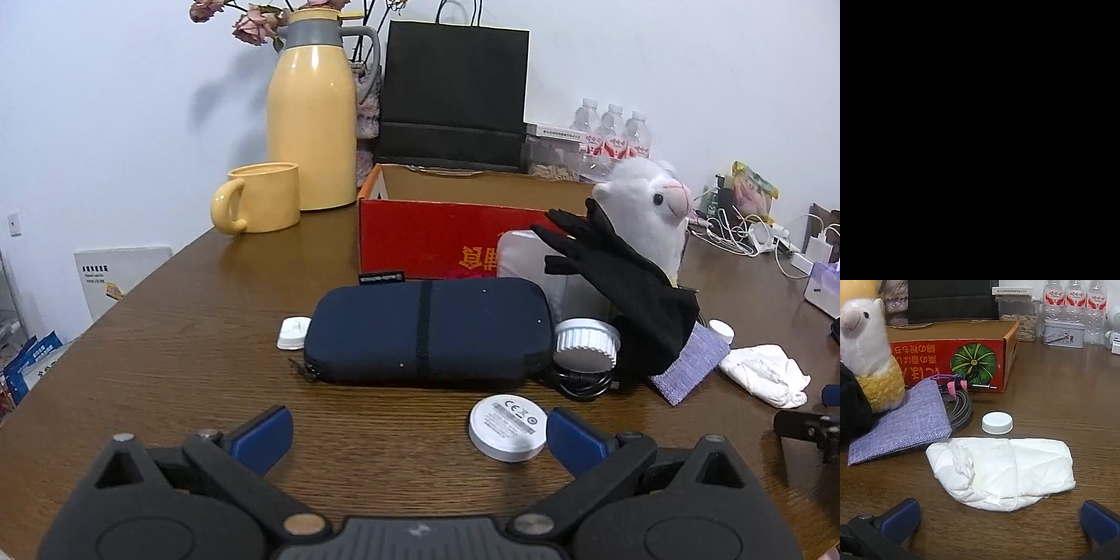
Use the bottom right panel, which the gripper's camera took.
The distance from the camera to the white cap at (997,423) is 236mm.
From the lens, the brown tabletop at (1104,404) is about 305mm away.
